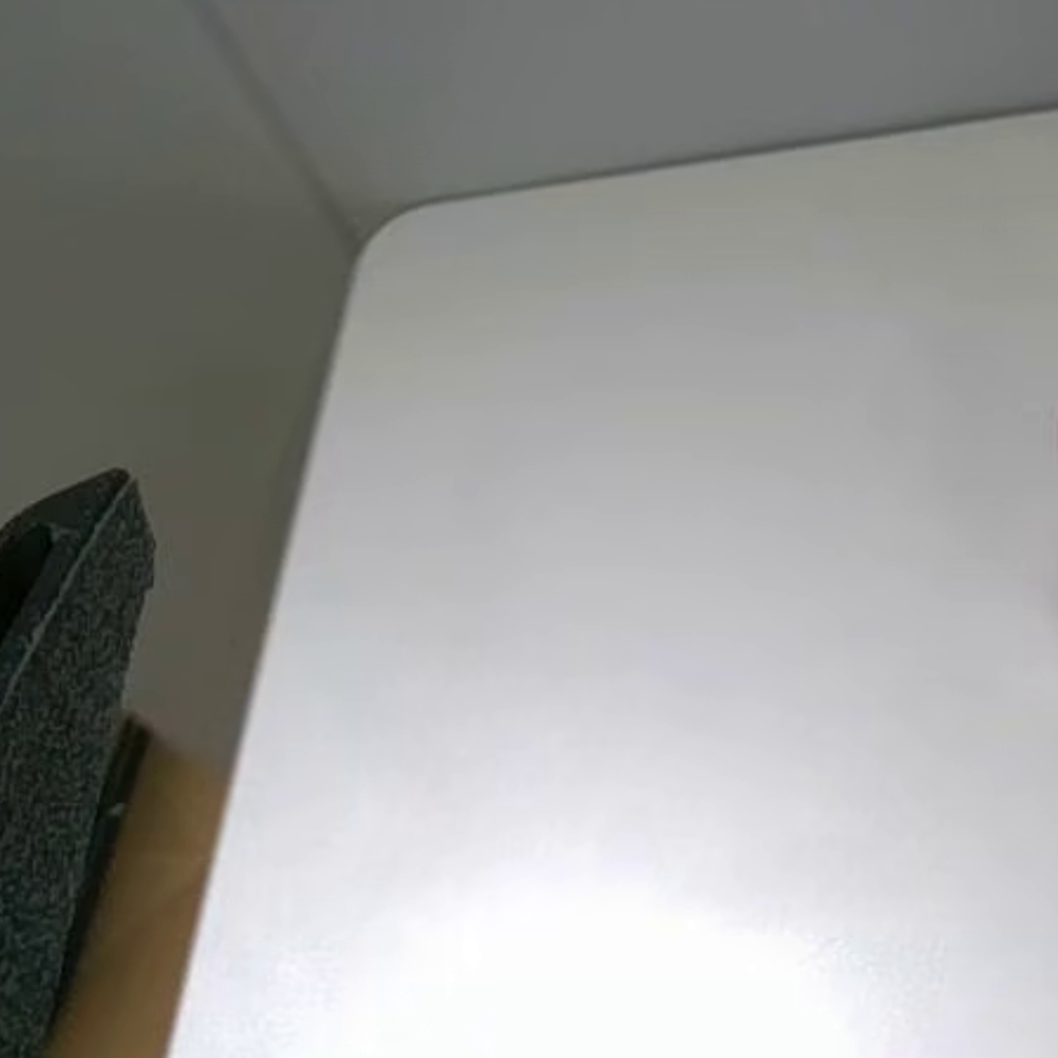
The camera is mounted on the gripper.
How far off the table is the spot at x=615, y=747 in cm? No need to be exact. 0 centimetres
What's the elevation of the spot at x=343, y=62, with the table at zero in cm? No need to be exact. 8 centimetres
